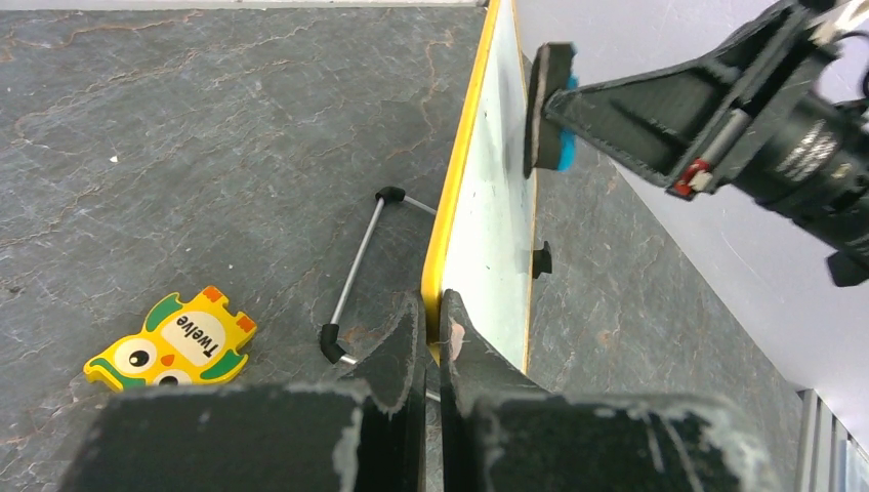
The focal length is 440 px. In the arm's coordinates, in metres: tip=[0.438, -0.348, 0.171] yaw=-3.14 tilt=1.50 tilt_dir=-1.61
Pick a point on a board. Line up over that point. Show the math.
Board: pixel (481, 246)
Going straight down, the gripper lands at: (312, 412)
Error right in the picture ≈ 0.031 m
Error up in the picture ≈ 0.044 m
Picture right, in the arm's axes = (cos(yaw), sin(yaw)) = (cos(-3.14), sin(-3.14)) = (-1.000, -0.002)
Picture up, in the arm's axes = (-sin(yaw), cos(yaw)) = (0.002, -1.000)
Move = error right × picture right + error up × picture up = 0.031 × (-1.000, -0.002) + 0.044 × (0.002, -1.000) = (-0.031, -0.044) m
Target = tip + move = (0.438, -0.348) + (-0.031, -0.044) = (0.407, -0.392) m
Distance to move = √((-0.031)² + (-0.044)²) = 0.054 m
Lined up before moving (within 0.02 m)? 0.054 ≥ 0.02, so no
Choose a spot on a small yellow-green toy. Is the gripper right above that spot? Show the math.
Small yellow-green toy: pixel (182, 351)
Going straight down, the gripper lands at: (312, 412)
Error right in the picture ≈ -0.076 m
Error up in the picture ≈ 0.017 m
Picture right, in the arm's axes = (cos(yaw), sin(yaw)) = (cos(-3.14), sin(-3.14)) = (-1.000, -0.002)
Picture up, in the arm's axes = (-sin(yaw), cos(yaw)) = (0.002, -1.000)
Move = error right × picture right + error up × picture up = -0.076 × (-1.000, -0.002) + 0.017 × (0.002, -1.000) = (0.076, -0.017) m
Target = tip + move = (0.438, -0.348) + (0.076, -0.017) = (0.514, -0.365) m
Distance to move = √(0.076² + (-0.017)²) = 0.078 m
Lined up (within 0.02 m)? 0.078 ≥ 0.02, so no
